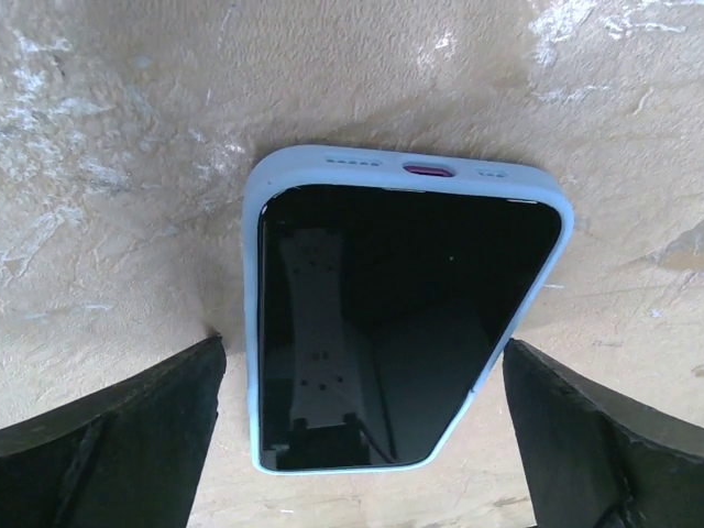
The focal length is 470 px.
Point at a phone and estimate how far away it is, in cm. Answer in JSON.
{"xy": [403, 246], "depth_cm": 10.8}
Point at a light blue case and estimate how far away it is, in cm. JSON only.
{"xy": [301, 165], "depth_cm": 9.1}
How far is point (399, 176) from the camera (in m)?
0.094
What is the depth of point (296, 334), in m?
0.127
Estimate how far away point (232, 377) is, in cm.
16.2
